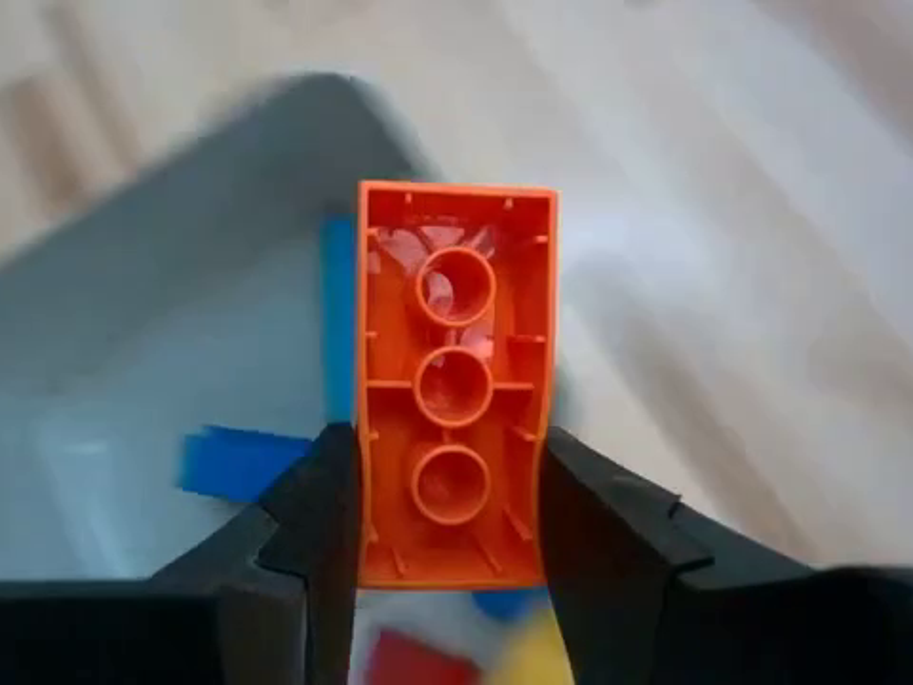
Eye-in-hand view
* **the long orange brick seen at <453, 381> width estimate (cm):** 3.0
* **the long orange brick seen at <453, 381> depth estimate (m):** 0.100
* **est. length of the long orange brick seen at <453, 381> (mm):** 63
